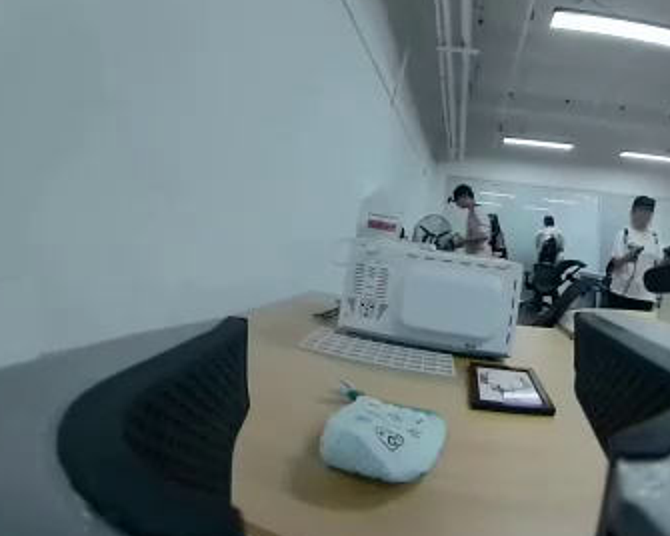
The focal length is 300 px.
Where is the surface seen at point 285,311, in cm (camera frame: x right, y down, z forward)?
(-15.9, 13.7, 101.7)

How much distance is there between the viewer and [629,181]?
371.4 cm

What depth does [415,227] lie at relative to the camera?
4656 millimetres

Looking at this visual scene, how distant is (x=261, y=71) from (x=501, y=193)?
5.085 m

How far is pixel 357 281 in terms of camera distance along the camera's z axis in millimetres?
831

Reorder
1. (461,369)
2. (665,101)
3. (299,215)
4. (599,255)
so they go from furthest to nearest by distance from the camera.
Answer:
1. (599,255)
2. (665,101)
3. (299,215)
4. (461,369)

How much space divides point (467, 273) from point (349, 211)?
1.289 metres

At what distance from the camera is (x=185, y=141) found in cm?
73.1

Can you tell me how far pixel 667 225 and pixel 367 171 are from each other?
20.256 feet

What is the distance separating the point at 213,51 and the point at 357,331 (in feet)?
2.807

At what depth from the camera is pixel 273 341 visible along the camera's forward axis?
0.765 meters

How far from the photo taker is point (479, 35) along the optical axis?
107.14 inches

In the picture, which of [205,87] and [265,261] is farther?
[265,261]

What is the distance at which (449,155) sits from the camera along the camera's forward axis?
5030mm

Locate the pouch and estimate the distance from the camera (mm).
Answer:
[385,439], 364 mm

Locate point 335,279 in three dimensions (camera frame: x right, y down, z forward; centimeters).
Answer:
(-0.1, 6.9, 193.8)

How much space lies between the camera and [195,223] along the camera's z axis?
852 mm

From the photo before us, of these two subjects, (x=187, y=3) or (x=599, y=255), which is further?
(x=599, y=255)
